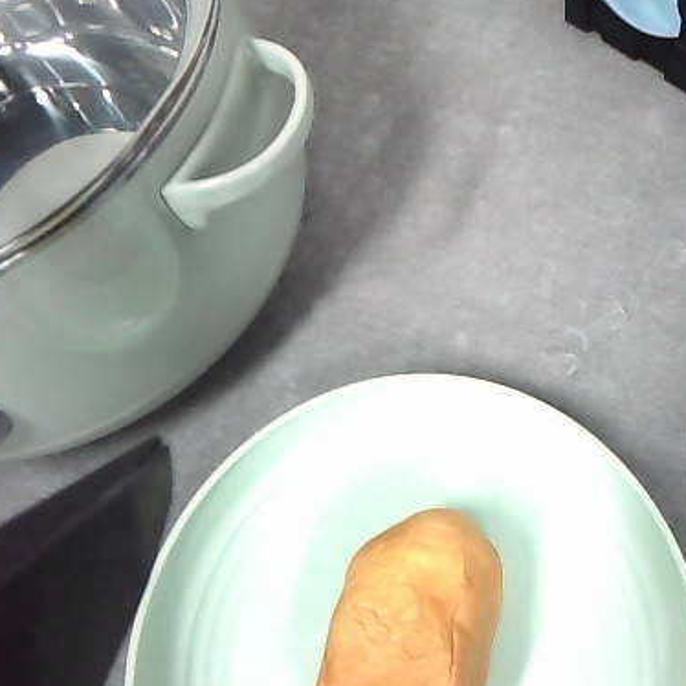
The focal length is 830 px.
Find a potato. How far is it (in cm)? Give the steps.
Pixel: (409, 641)
Edge pixels: (339, 598), (494, 630)
Size in the image = √((494 − 339)² + (630 − 598)²) = 158 px
True size ≈ 5.2 cm
Distance = focal length × true size / size in the image = 830 × 5.2 / 158 = 27.3 cm
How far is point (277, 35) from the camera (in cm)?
48.6
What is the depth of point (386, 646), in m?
0.257
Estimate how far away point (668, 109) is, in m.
0.422
